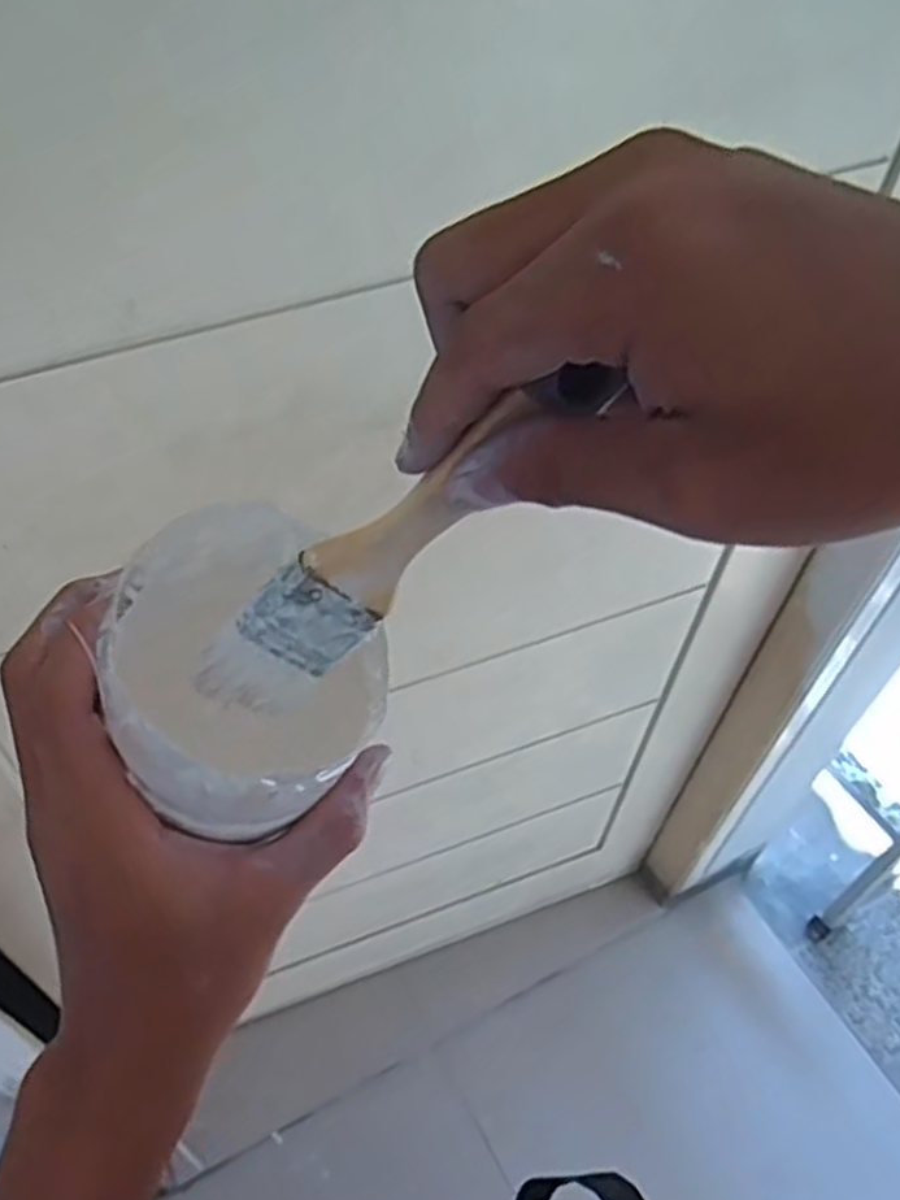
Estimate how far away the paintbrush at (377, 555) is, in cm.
26.3
